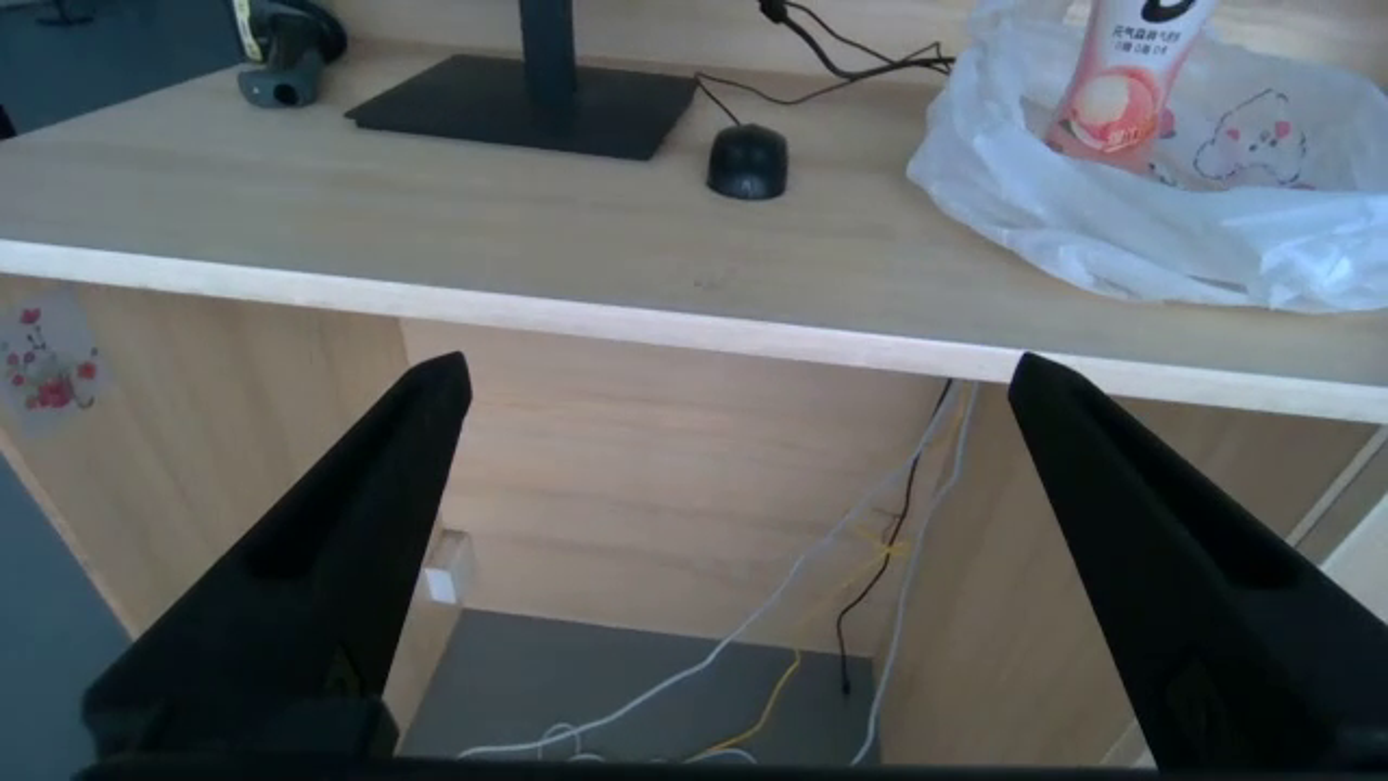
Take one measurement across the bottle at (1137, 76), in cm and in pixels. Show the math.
Actual size ~ 5.4 cm
Edge pixels: (1081, 56), (1169, 88)
Apparent size = sqrt((1169 - 1081)**2 + (88 - 56)**2) = 94 px
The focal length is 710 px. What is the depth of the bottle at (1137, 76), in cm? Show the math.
Distance from the camera = focal length * actual size / apparent size = 710 * 5.4 / 94 = 40.8 cm
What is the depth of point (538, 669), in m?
1.166
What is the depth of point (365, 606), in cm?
8.9
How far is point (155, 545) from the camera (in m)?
0.618
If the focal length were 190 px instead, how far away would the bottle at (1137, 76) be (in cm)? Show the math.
Distance from the camera = focal length * actual size / apparent size = 190 * 5.4 / 94 = 10.9 cm
